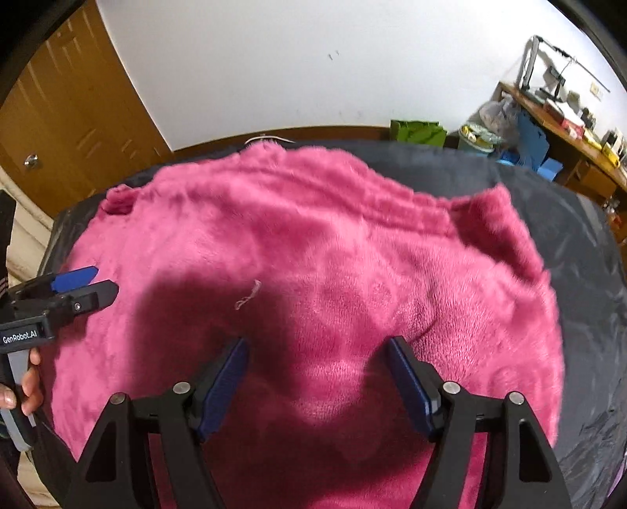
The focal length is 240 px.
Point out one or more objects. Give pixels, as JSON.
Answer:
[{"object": "pale loose thread", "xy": [245, 300]}]

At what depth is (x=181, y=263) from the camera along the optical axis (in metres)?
0.126

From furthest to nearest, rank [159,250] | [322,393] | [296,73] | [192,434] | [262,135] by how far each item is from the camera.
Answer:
1. [262,135]
2. [296,73]
3. [159,250]
4. [322,393]
5. [192,434]

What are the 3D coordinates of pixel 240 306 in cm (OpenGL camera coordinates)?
(-4.1, -1.7, -12.4)

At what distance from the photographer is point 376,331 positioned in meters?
0.114

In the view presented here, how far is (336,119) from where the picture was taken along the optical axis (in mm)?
1161

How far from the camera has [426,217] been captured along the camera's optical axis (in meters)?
0.151

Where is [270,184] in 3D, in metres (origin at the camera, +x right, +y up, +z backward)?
(-0.030, 0.057, -0.144)

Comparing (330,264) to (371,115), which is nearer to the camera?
(330,264)

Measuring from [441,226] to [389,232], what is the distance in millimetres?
41

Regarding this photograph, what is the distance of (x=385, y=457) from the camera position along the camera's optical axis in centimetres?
8.5

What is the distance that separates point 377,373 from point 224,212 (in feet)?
0.414

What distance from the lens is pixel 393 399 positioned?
10.0cm

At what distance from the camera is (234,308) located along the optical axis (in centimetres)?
12.4

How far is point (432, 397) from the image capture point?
6.8 centimetres

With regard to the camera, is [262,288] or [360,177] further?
[360,177]

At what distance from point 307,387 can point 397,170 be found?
21.2 cm

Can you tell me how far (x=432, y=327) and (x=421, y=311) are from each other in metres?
0.010
